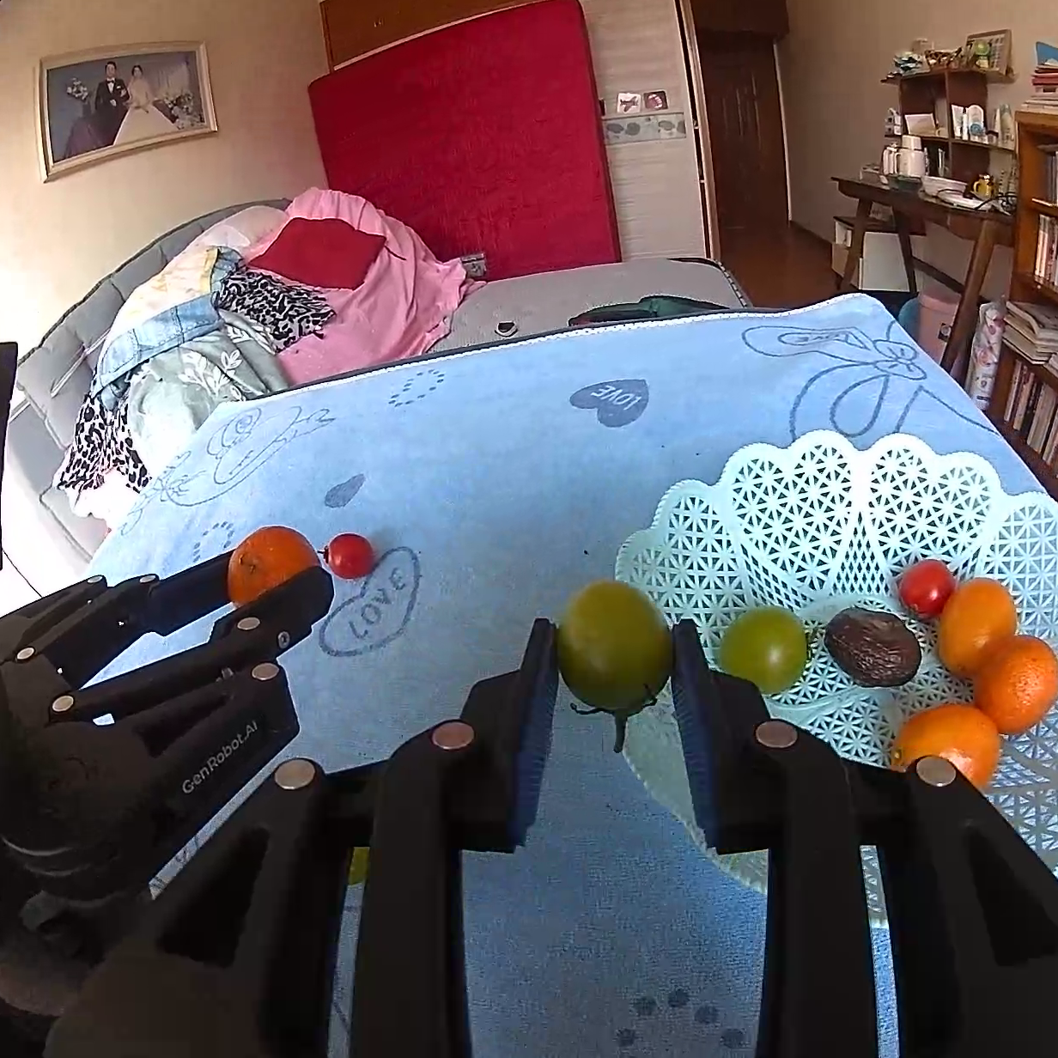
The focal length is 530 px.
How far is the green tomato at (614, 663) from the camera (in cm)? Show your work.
Real size ≈ 2.9 cm
Edge pixels: (614, 581), (614, 709)
Size in the image = 709 - 581 = 128 px
Distance = focal length × real size / size in the image = 530 × 2.9 / 128 = 12.0 cm
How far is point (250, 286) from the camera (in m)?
1.146
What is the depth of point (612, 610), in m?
0.115
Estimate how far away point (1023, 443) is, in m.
1.394
